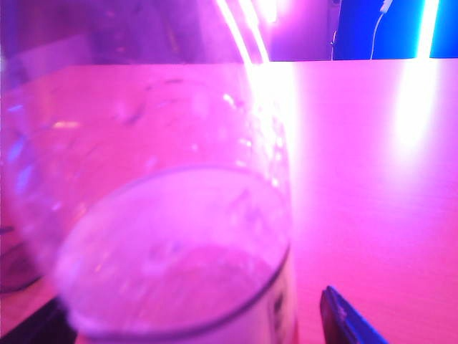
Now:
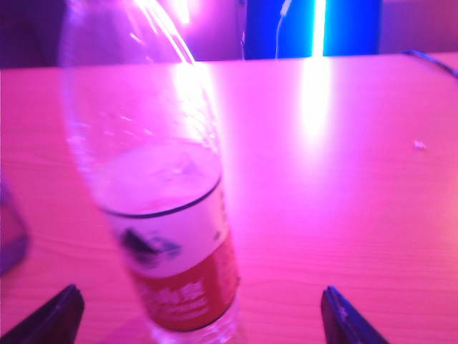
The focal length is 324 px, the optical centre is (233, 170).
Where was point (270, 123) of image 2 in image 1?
[360, 134]
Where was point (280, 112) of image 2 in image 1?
[374, 120]
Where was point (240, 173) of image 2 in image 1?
[317, 194]
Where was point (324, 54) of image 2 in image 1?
[431, 56]
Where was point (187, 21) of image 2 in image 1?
[274, 20]
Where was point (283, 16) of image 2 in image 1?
[382, 15]
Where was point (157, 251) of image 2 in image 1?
out of view
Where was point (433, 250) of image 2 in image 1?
out of view
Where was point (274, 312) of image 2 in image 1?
out of view
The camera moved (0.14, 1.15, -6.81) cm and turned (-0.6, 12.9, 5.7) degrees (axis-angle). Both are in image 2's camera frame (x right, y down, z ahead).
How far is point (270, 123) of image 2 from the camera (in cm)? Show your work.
Same point in image 1: (360, 134)
Lens distortion: small
Corrected for the turn = (360, 134) rotated by (0.6, -12.9, -5.7) degrees = (278, 124)
Parallax in x = 278 - 270 = 8 px, too small to triangulate
Depth by eye ≈ 50.0 cm
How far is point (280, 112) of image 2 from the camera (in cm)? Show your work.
Same point in image 1: (374, 120)
Lens distortion: small
Corrected for the turn = (374, 120) rotated by (0.6, -12.9, -5.7) degrees = (289, 111)
Parallax in x = 289 - 280 = 9 px, too small to triangulate
Depth by eye ≈ 53.1 cm
